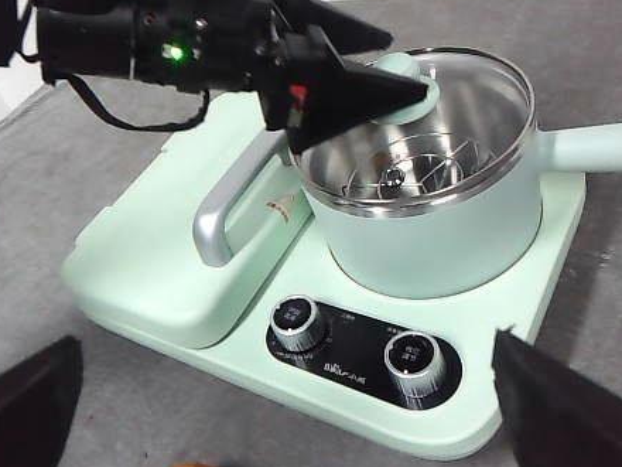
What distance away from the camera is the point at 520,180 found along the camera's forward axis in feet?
1.257

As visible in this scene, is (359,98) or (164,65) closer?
(164,65)

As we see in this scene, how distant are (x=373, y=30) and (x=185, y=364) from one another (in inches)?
11.72

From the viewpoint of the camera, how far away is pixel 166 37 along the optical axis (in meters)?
0.321

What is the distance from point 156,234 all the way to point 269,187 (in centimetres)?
10.1

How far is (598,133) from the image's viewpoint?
1.280 ft

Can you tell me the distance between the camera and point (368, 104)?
0.373 m

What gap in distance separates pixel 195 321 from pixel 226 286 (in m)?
0.032

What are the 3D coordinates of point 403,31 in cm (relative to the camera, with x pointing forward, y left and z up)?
(76.4, -11.2, 24.4)

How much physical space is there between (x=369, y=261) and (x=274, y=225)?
0.095 metres

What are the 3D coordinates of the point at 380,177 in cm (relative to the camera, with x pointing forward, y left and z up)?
(44.0, -4.8, 3.9)

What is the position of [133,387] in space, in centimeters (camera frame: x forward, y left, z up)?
(51.9, 14.4, -12.4)

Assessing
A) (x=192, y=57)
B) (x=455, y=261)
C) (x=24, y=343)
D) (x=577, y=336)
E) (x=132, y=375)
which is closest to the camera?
(x=192, y=57)

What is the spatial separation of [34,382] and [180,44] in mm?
253

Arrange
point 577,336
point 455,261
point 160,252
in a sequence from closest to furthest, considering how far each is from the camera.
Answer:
1. point 455,261
2. point 577,336
3. point 160,252

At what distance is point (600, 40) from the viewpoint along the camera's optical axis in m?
0.641

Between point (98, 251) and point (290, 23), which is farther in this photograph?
point (98, 251)

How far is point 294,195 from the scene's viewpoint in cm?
49.3

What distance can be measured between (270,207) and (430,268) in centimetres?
13.8

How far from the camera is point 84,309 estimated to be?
51.5 centimetres

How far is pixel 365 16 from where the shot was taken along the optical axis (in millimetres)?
821

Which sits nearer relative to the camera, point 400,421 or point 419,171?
point 400,421

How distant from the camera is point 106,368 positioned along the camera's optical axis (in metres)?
0.541
